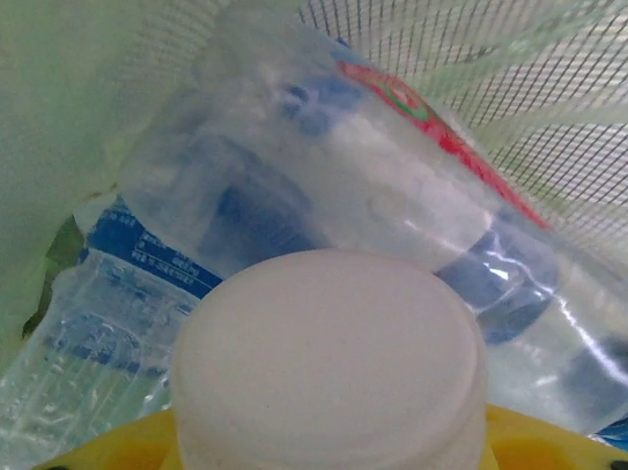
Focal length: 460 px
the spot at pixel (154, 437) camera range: 7.2 cm
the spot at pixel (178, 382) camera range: 6.0 cm
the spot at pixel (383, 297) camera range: 6.8 cm
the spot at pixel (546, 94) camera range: 14.9 cm
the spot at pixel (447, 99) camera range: 17.1 cm
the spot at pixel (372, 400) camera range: 5.5 cm
